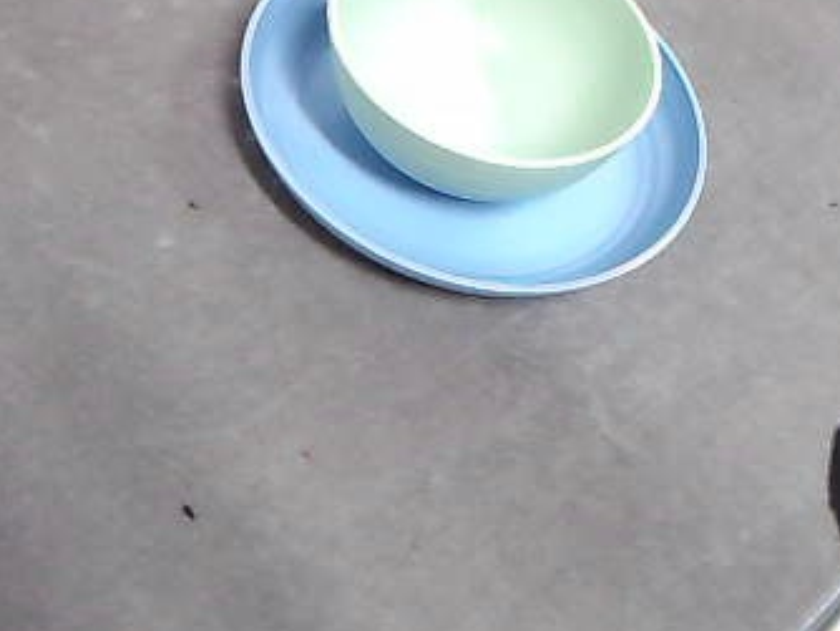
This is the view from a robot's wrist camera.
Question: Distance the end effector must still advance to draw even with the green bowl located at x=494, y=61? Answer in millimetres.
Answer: ~403 mm

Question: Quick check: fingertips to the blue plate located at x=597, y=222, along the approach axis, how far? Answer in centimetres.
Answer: ~33.0 cm

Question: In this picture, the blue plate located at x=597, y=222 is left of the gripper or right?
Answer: Right

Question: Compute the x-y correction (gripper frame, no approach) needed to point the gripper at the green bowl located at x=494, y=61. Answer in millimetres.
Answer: Right by 36 mm / down by 59 mm

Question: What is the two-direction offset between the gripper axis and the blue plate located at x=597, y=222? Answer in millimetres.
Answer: Right by 74 mm / down by 108 mm

